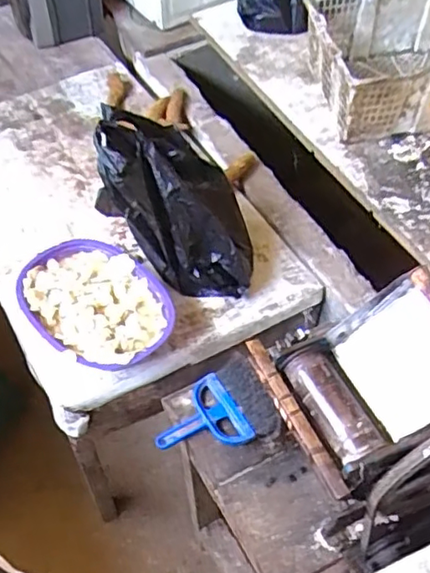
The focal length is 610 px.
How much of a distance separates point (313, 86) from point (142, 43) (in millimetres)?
576

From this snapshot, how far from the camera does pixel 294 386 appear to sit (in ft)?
2.459

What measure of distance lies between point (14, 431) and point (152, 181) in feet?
2.872

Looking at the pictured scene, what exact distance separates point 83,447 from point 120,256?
1.249 feet

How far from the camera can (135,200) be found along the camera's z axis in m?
1.006

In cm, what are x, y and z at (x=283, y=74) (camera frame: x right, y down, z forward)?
(16.2, -50.5, 155.6)

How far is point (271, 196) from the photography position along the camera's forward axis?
1.340m

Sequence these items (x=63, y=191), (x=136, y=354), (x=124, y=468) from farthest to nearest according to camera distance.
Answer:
(x=124, y=468) > (x=63, y=191) > (x=136, y=354)

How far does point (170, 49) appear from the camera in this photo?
1713 millimetres

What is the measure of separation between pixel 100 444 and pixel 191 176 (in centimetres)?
76.5

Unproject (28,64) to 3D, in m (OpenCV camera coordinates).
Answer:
(-0.519, -0.607, 1.765)

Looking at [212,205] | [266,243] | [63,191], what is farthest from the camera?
[63,191]

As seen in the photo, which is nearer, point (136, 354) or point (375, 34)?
point (136, 354)

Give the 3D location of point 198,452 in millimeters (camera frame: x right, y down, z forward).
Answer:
(-26, 262, 934)

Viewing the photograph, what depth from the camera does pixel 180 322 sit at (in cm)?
110.9

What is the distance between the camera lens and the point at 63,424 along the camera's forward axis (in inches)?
40.55

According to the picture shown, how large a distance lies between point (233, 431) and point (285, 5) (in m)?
1.212

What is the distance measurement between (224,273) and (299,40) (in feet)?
2.639

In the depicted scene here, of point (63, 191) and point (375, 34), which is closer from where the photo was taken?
point (63, 191)

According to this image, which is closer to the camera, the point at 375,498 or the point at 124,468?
the point at 375,498

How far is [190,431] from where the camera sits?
3.096ft

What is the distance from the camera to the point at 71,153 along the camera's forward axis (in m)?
1.434

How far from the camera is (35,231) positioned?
4.177 ft
